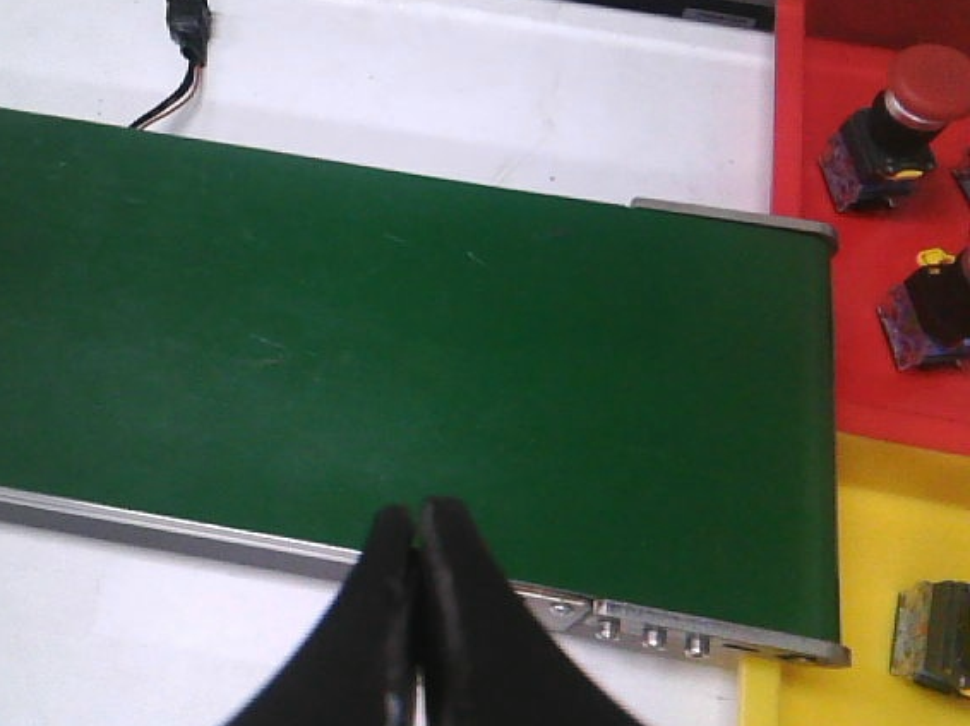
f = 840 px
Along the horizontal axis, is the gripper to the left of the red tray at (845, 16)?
Yep

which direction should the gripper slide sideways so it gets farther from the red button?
left

